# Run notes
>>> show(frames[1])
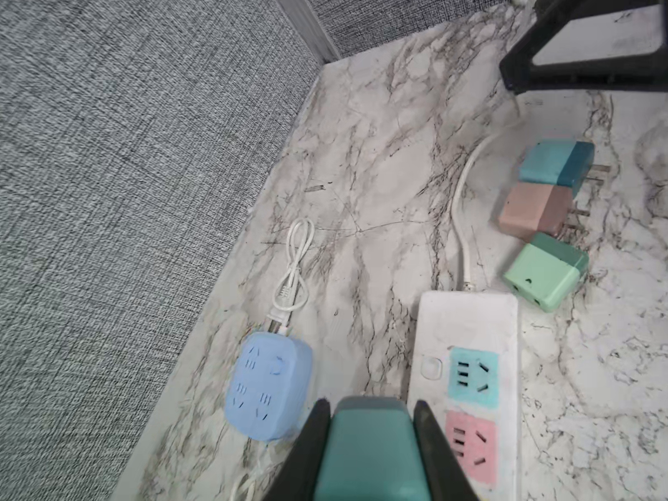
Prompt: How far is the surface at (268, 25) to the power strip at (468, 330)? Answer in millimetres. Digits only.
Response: 617

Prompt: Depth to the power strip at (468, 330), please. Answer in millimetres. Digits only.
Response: 200

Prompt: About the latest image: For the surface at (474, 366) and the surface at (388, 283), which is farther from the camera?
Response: surface at (388, 283)

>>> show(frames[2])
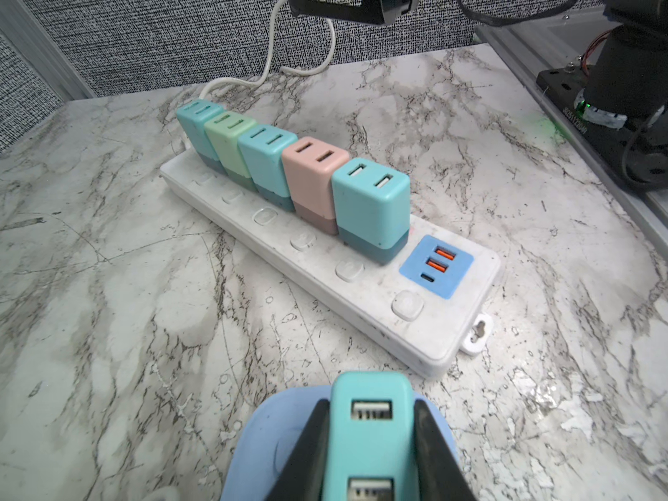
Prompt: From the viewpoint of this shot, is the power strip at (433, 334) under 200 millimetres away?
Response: yes

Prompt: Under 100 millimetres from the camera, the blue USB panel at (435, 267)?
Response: no

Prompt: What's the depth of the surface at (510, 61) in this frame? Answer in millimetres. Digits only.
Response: 350

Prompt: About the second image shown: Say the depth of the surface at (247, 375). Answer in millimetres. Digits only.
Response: 164

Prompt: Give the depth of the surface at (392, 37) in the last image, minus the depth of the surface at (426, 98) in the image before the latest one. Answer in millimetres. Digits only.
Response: 78

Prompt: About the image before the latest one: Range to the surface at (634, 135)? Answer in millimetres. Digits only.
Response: 208

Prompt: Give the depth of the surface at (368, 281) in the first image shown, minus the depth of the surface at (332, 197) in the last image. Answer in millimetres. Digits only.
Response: 149

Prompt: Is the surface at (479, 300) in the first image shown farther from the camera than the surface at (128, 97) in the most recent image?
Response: no

